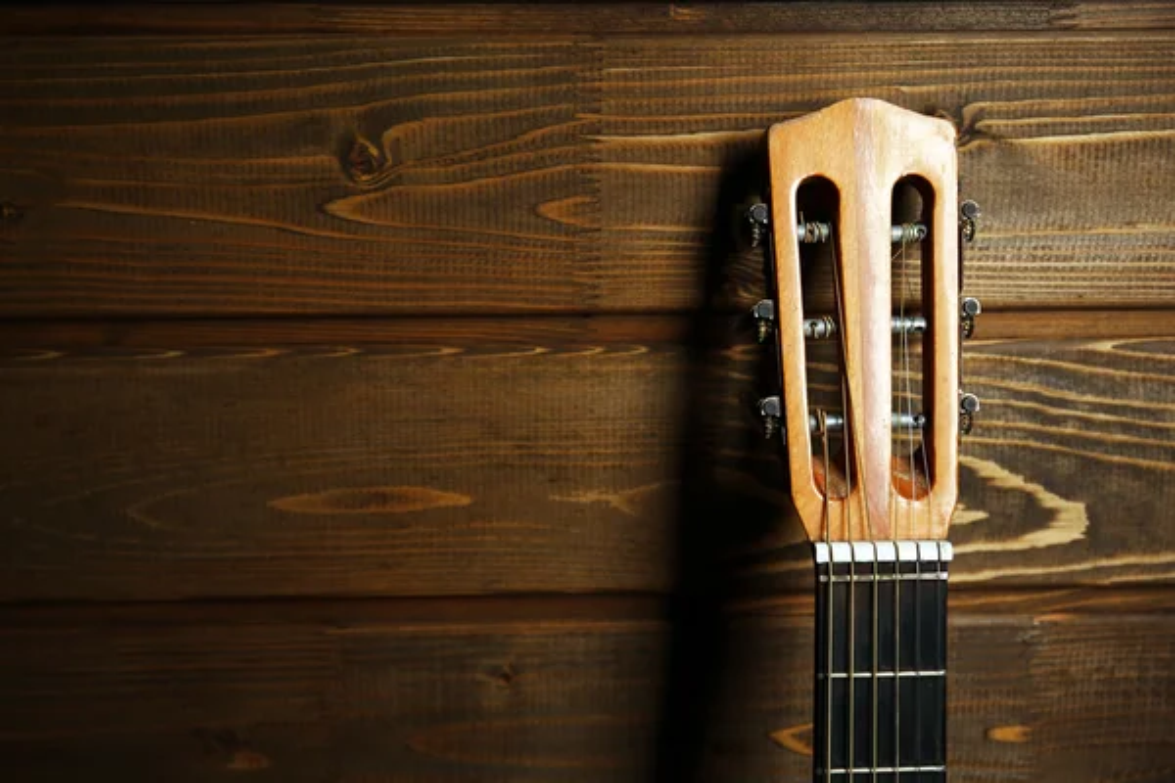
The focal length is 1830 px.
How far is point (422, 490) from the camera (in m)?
0.759
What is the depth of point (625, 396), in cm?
75.6
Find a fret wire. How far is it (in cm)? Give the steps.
Pixel: (888, 576)
Edges: (819, 578), (946, 576)
Size in the image = √((946 - 819)² + (578 - 576)²) = 127 px
Actual size ≈ 4.9 cm
Depth = focal length × actual size / size in the image = 1830 × 4.9 / 127 = 70.6 cm
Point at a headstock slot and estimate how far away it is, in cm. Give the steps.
Pixel: (913, 343)
Edges: (913, 175), (913, 496)
Size in the image = 496 - 175 = 321 px
Actual size ≈ 12.9 cm
Depth = focal length × actual size / size in the image = 1830 × 12.9 / 321 = 73.5 cm
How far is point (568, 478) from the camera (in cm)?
76.1
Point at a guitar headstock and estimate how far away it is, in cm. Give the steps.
Pixel: (868, 320)
Edges: (860, 100), (876, 539)
Size in the image = √((876 - 860)² + (539 - 100)²) = 439 px
Actual size ≈ 16.8 cm
Depth = focal length × actual size / size in the image = 1830 × 16.8 / 439 = 70.0 cm
